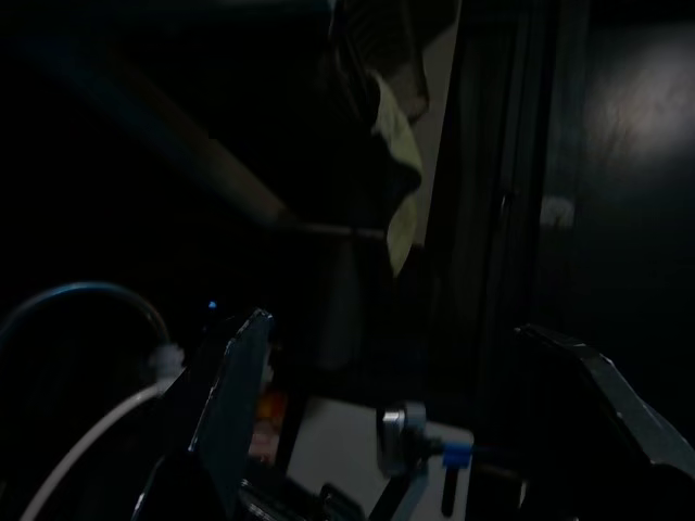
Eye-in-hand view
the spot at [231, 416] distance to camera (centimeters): 8
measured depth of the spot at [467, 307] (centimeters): 70
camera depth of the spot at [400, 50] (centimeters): 61
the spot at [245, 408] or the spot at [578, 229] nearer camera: spot at [245, 408]
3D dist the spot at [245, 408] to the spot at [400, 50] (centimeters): 62
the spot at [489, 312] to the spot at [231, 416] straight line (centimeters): 65
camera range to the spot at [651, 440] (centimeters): 7
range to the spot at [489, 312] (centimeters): 69
